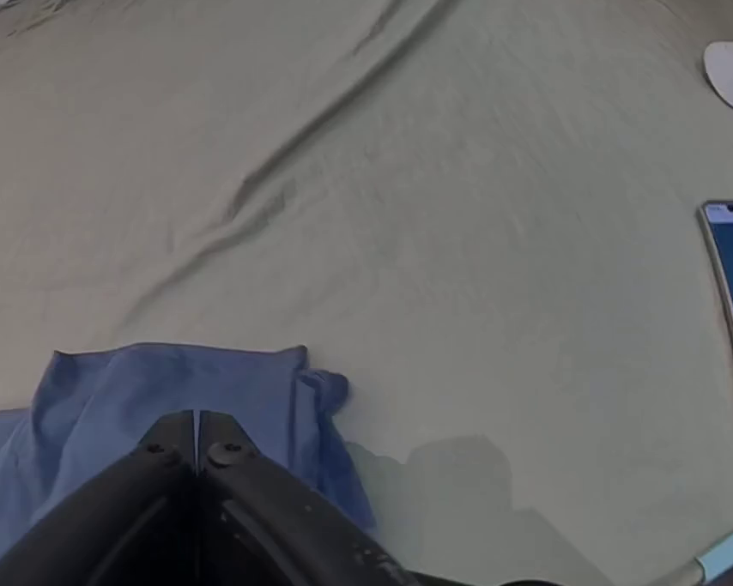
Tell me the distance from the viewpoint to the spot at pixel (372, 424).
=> 10.7 in.
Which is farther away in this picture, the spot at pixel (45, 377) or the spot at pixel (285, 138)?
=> The spot at pixel (285, 138).
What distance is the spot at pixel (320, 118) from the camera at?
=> 16.2 in.
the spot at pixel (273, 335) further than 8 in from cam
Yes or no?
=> Yes.
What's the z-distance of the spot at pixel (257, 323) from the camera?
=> 12.3 in.
